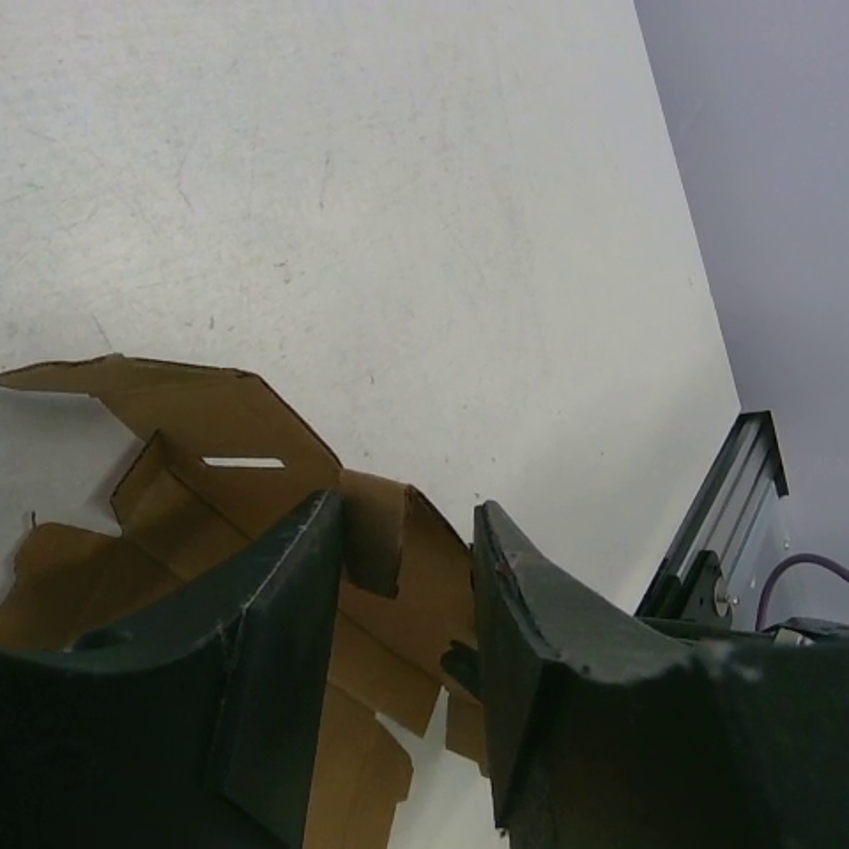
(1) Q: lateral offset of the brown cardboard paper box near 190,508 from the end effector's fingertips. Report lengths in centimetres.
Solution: left by 6.7 cm
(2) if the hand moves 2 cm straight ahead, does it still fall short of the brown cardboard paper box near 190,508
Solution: yes
